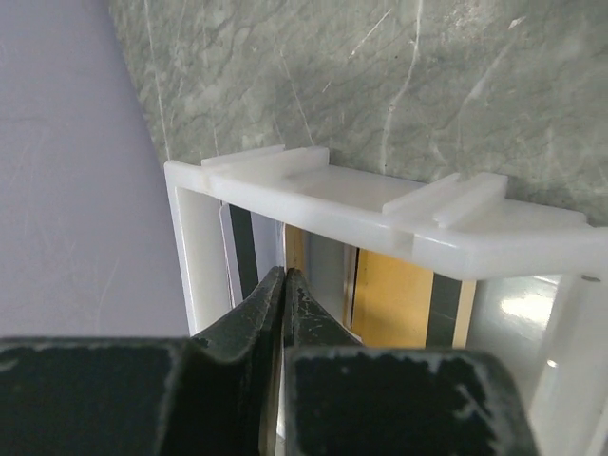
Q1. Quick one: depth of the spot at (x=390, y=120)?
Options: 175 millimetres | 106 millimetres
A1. 175 millimetres

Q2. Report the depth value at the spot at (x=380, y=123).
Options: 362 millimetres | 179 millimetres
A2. 179 millimetres

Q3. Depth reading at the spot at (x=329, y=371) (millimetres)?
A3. 33 millimetres

